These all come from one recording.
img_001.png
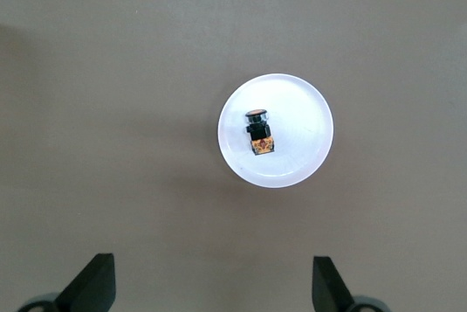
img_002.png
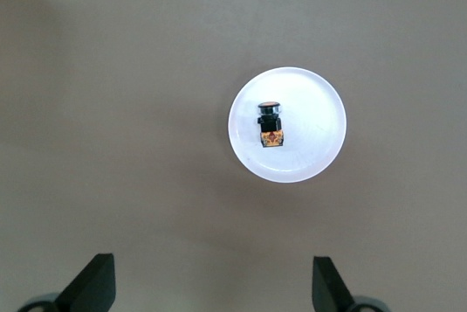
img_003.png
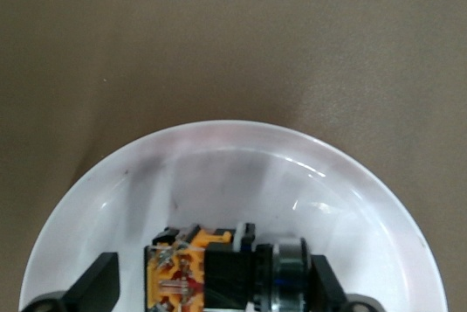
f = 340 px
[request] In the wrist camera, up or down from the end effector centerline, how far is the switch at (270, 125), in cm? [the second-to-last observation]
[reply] up: 4.2cm
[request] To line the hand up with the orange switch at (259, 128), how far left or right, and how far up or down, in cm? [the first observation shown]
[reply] right: 4.5cm, then up: 3.6cm
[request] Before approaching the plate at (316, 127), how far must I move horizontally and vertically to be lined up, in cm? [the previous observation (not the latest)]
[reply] right: 13.8cm, then up: 3.8cm
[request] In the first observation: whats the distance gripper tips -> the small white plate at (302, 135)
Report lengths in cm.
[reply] around 41.6cm
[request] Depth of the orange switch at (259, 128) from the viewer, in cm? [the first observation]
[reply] around 52.8cm
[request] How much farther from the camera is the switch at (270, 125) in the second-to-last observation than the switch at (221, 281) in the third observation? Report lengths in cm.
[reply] 39.0cm
